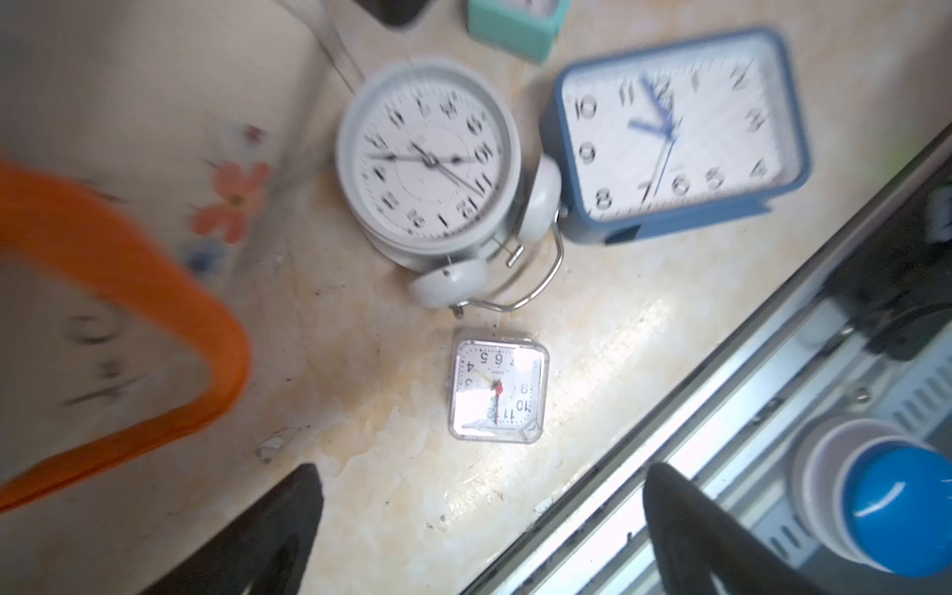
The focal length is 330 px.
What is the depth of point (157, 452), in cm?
22.5
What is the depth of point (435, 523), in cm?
22.7
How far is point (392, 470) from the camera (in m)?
0.227
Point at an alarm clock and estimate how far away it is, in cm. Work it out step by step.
Position in the image: (676, 141)
Opposite edges: (557, 161), (800, 112)
Size in the image = sqrt((800 - 557)**2 + (161 - 112)**2) = 248 px
Real size ~ 15.4 cm
Depth = focal length * real size / size in the image = 330 * 15.4 / 248 = 20.5 cm
